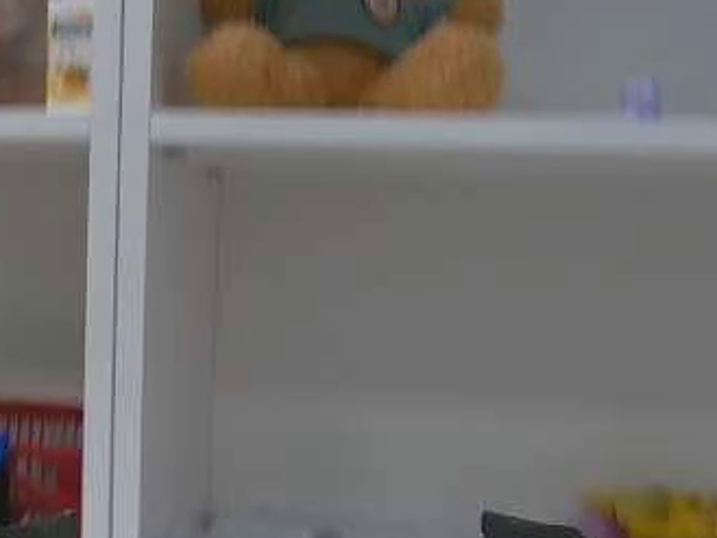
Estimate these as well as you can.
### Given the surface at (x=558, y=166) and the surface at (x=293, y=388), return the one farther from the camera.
the surface at (x=293, y=388)

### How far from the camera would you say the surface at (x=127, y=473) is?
20.5 inches

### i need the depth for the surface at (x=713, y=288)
29.5 inches

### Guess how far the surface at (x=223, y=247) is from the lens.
29.8 inches

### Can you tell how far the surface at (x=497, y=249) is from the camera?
29.6 inches

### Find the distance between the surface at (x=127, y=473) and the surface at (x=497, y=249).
14.9 inches

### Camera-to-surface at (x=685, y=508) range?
26.2 inches

